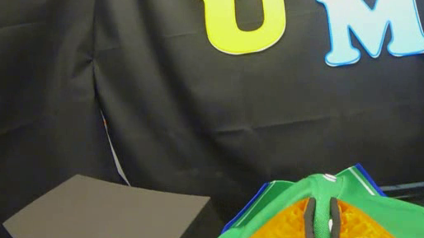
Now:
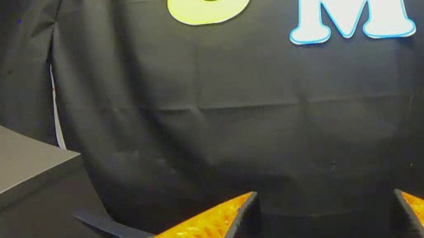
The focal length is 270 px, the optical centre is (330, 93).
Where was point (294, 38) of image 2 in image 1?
[328, 60]
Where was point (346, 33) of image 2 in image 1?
[374, 53]
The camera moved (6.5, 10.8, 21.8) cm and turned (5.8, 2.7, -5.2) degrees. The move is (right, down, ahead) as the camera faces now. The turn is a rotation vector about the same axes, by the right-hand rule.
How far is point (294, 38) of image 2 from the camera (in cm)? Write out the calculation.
Match in image 1: (328, 60)
Lens distortion: too large to triangulate
Depth by eye ≈ 67.1 cm
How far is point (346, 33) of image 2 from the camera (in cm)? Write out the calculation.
Match in image 1: (374, 53)
Lens distortion: too large to triangulate
Depth by eye ≈ 67.0 cm
